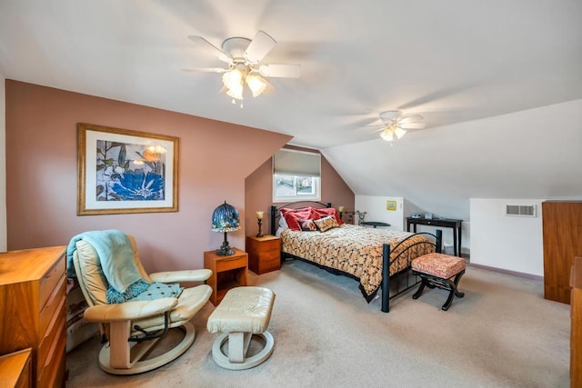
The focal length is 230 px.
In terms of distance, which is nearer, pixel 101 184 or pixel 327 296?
pixel 101 184

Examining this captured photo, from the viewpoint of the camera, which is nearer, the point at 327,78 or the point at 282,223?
the point at 327,78

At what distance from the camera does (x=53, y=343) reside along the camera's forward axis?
1390mm

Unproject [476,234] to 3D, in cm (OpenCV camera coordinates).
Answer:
(353, 78, 440)

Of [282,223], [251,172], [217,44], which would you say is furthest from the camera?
[282,223]

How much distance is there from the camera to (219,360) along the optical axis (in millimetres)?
1963

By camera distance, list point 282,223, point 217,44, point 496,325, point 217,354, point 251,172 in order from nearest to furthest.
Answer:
1. point 217,44
2. point 217,354
3. point 496,325
4. point 251,172
5. point 282,223

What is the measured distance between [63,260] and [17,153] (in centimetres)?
136

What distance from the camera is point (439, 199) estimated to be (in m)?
4.96

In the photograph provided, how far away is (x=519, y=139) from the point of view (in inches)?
120

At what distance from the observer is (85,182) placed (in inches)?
95.7

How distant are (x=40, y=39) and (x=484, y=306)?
499cm

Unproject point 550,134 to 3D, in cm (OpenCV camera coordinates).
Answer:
(318, -72, 283)

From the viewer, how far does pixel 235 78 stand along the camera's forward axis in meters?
1.65

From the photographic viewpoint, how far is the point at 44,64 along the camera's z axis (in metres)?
1.86

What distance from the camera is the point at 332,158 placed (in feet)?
18.0

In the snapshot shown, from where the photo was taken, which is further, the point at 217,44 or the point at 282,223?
the point at 282,223

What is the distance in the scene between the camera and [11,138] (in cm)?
212

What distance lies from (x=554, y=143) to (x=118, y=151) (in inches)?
207

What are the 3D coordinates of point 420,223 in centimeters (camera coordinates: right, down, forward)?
(290, 65, 518)

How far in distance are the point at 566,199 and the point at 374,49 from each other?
435 centimetres

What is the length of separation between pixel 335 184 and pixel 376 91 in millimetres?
3734

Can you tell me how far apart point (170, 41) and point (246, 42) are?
20.5 inches
